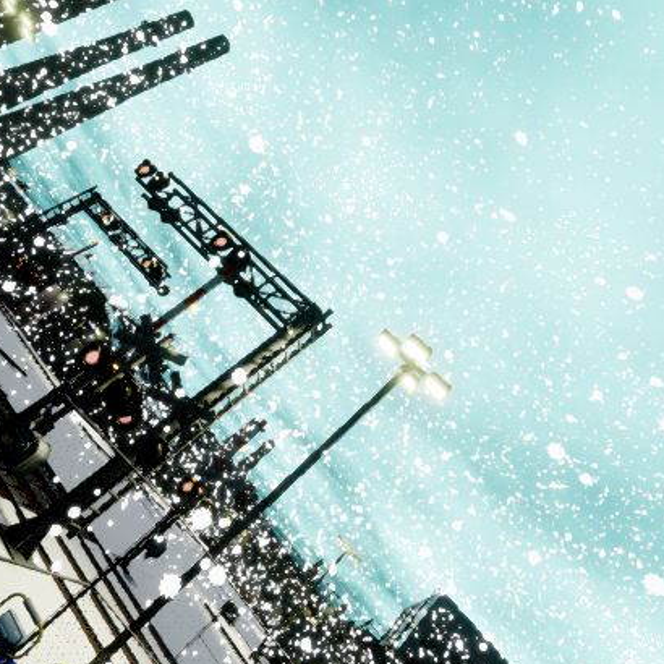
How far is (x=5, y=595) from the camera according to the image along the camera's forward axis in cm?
1000

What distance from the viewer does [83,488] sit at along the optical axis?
1235 cm

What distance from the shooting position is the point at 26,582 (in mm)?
11293

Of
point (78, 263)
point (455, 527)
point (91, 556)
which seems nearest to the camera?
point (455, 527)

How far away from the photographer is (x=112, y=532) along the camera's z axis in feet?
84.9

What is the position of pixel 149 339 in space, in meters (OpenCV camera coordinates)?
(-4.43, 0.08, 12.76)

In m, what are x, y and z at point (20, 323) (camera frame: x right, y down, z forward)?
(-31.92, -1.31, 53.78)

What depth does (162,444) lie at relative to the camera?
12413 millimetres

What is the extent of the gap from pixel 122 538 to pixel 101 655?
17237mm

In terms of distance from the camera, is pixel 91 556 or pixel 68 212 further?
pixel 68 212

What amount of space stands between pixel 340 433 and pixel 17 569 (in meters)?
7.35

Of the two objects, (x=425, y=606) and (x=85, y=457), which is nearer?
(x=85, y=457)

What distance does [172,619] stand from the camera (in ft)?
76.0

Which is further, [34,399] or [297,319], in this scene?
[34,399]

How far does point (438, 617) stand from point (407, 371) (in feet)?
139

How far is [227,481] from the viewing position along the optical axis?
22.3m

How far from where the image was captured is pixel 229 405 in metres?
14.0

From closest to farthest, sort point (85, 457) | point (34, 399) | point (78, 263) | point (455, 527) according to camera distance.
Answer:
point (455, 527) < point (34, 399) < point (85, 457) < point (78, 263)

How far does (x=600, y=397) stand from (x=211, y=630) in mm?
32401

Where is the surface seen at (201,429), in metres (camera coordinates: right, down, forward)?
(-3.32, 2.38, 13.65)

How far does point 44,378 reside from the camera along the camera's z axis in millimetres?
44917

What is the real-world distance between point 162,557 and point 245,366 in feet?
90.9

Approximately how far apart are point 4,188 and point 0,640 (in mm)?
69913
